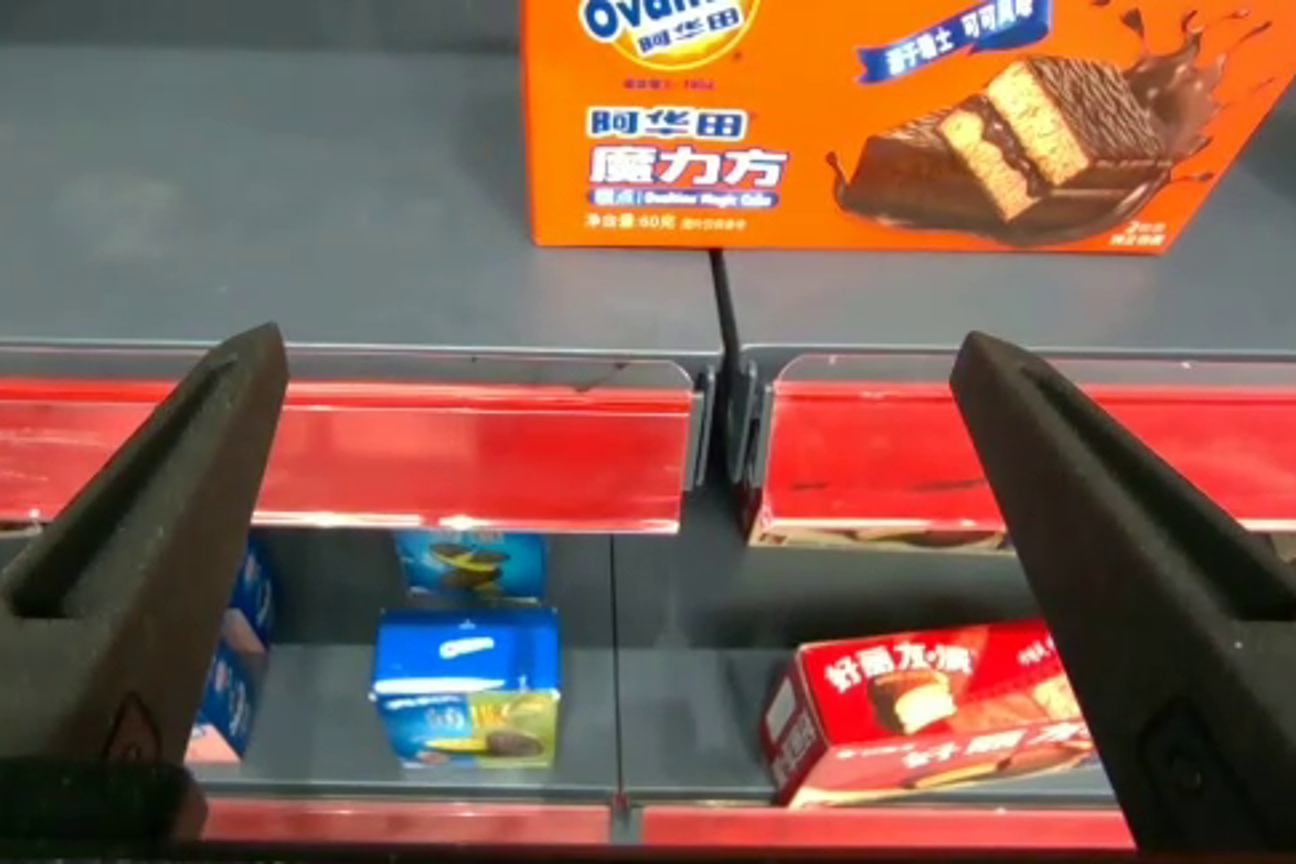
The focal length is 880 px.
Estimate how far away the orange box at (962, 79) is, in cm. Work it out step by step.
Real span ≈ 17.5 cm
Edges: (523, 79), (1294, 79)
Span in the image = 1294 - 523 = 771 px
Depth = focal length * real span / span in the image = 880 * 17.5 / 771 = 20.0 cm
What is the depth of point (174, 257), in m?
0.240
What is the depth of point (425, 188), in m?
0.259
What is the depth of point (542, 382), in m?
0.217
